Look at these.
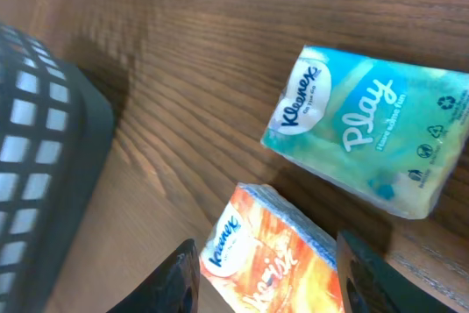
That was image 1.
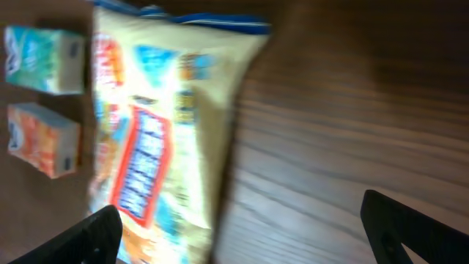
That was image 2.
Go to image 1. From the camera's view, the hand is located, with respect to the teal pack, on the left.
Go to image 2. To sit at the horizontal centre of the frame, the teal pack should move right.
